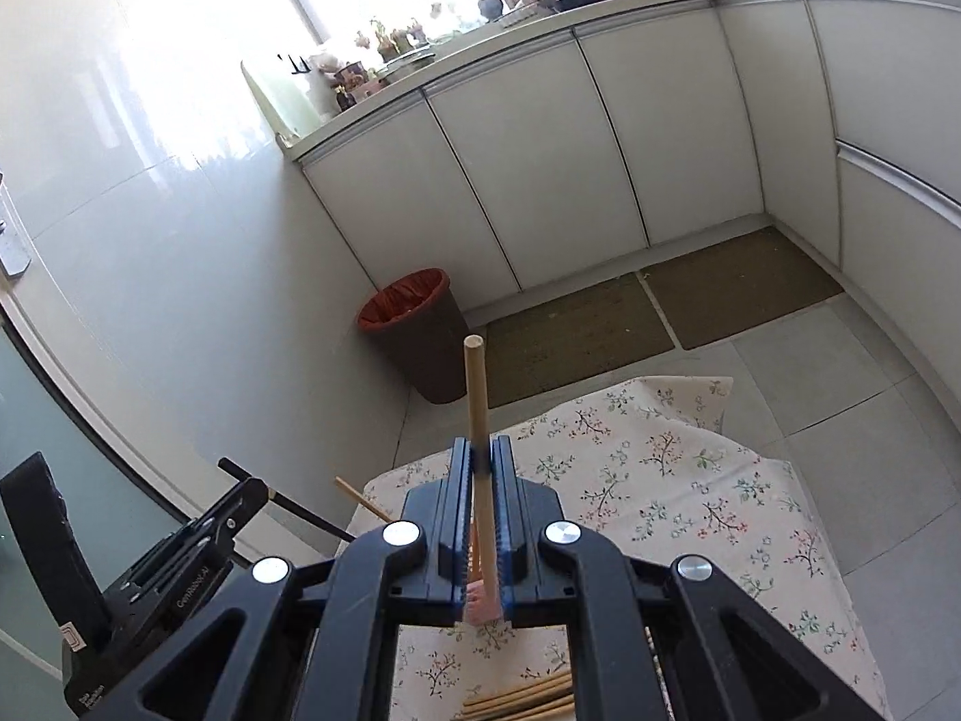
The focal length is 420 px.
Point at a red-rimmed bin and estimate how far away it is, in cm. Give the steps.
Pixel: (415, 320)
Edge pixels: (395, 366), (458, 308)
Size in the image = sqrt((458 - 395)^2 + (366 - 308)^2) = 86 px
Actual size: about 22.1 cm
Depth = focal length * actual size / size in the image = 420 * 22.1 / 86 = 107.9 cm
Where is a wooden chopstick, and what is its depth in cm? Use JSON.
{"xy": [563, 706], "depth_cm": 28.3}
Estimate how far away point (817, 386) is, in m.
0.65
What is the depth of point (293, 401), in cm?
79.3
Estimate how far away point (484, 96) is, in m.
0.90
